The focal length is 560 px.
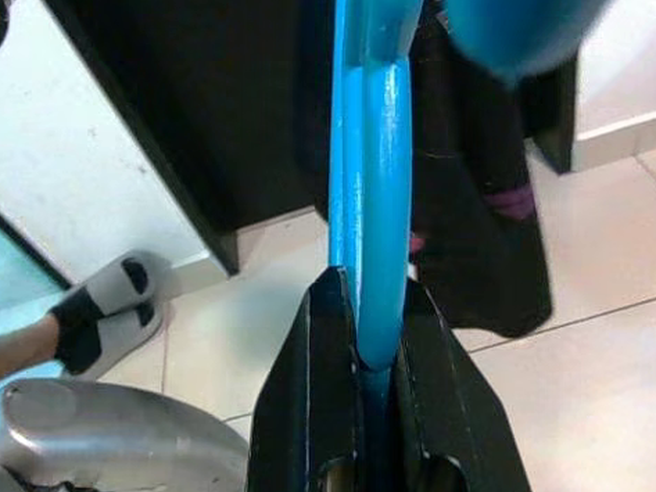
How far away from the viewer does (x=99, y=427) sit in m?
0.44

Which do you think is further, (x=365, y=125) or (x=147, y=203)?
(x=147, y=203)

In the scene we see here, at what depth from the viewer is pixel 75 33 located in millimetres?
833

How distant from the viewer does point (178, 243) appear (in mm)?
1201

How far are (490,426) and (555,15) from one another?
5.7 centimetres

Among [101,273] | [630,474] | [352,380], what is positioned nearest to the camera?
[352,380]

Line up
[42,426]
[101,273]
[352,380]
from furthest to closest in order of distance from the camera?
[101,273], [42,426], [352,380]

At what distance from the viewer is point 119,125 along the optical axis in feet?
3.15

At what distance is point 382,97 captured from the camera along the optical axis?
0.239 ft

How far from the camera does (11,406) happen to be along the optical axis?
41.2 centimetres

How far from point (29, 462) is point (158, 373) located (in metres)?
0.78

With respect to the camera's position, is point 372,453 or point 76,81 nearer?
point 372,453

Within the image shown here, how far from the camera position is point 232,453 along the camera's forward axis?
55.5cm

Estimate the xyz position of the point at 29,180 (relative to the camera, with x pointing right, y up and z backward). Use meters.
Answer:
(-0.556, 0.122, -1.024)

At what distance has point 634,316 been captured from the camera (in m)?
0.97

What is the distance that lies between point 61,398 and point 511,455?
17.50 inches

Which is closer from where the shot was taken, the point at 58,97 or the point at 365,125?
the point at 365,125

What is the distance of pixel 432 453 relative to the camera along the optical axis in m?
0.07

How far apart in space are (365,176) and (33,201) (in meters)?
1.14

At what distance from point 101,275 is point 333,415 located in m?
1.21

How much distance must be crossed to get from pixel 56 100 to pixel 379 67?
988 millimetres

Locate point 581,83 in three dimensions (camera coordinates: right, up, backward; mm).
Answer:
(477, 306, -1047)

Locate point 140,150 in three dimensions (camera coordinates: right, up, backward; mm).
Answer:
(-336, 172, -988)
